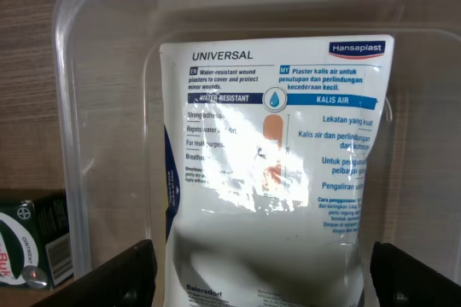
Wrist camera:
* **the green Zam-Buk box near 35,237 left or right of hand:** Left
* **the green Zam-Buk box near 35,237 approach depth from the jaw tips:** 0.065 metres
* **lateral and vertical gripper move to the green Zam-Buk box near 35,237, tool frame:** Left: 0.152 metres / down: 0.052 metres
